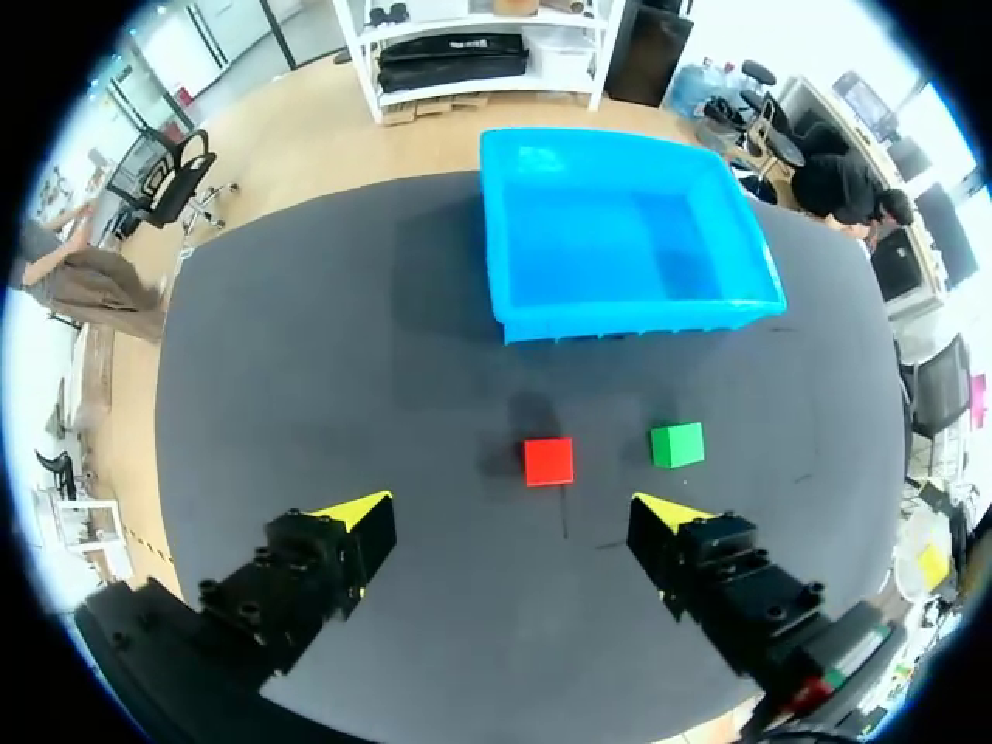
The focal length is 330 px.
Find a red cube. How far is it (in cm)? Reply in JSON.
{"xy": [549, 465], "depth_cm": 20.2}
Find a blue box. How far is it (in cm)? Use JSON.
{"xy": [622, 233], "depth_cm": 26.0}
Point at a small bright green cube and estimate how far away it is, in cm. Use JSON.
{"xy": [676, 445], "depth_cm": 20.4}
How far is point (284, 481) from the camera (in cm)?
21.4
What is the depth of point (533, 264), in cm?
25.1
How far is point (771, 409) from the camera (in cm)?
24.0
